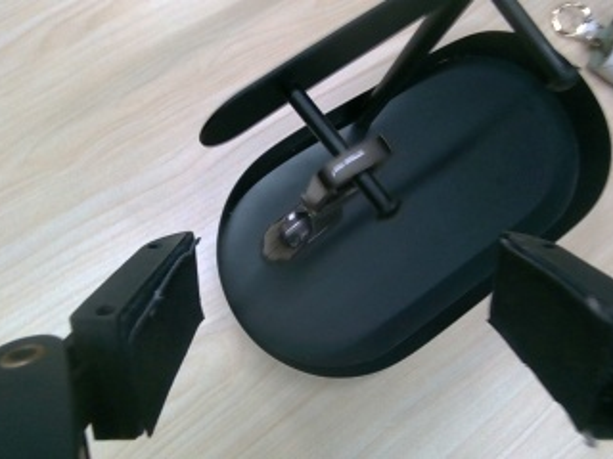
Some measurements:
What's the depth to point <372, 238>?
28.5 centimeters from the camera.
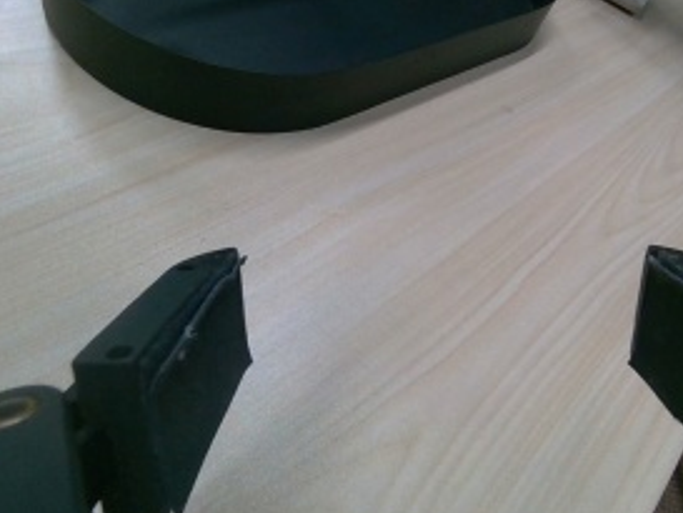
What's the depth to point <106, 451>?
6.8 centimeters from the camera.
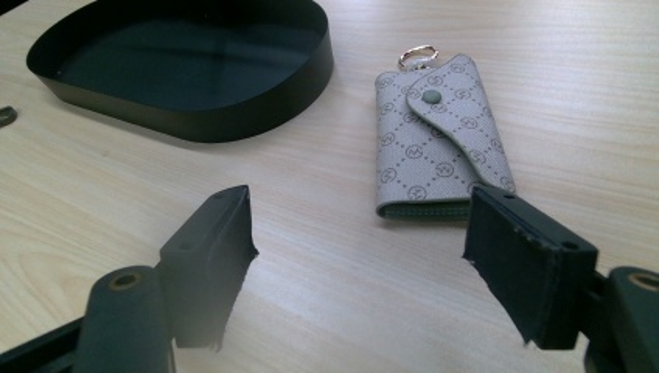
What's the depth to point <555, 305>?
6.7 centimeters from the camera.
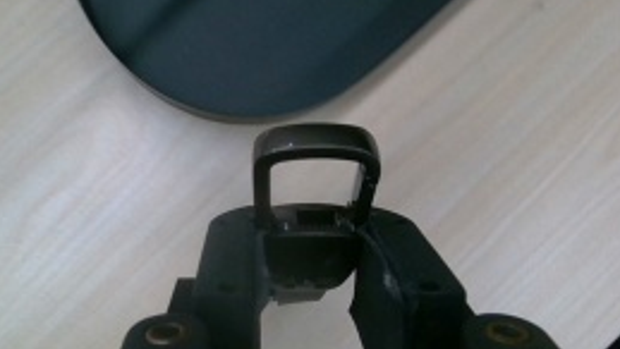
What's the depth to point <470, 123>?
26.1 centimeters from the camera.
